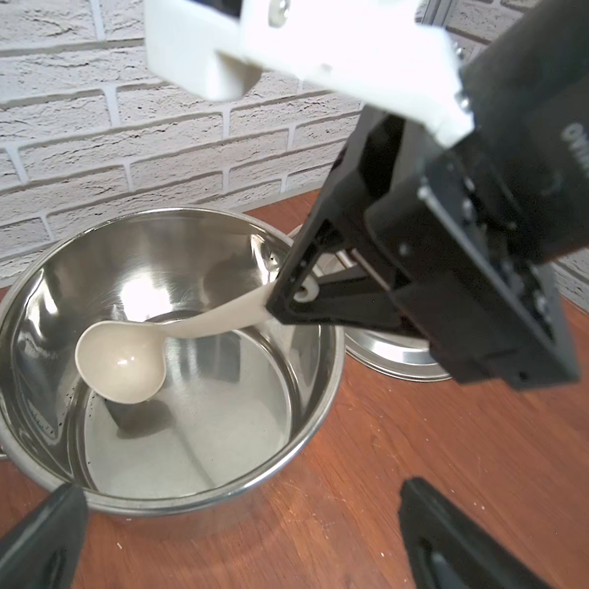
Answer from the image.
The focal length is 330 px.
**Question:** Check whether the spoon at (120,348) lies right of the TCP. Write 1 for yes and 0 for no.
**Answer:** 0

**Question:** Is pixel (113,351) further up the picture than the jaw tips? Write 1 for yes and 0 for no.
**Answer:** 1.

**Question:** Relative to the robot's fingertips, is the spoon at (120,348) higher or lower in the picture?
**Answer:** Higher.

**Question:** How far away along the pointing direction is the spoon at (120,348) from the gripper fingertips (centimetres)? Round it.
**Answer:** 19 cm forward.

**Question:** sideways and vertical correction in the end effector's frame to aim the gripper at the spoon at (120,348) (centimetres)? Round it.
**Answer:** 11 cm left; 8 cm down.

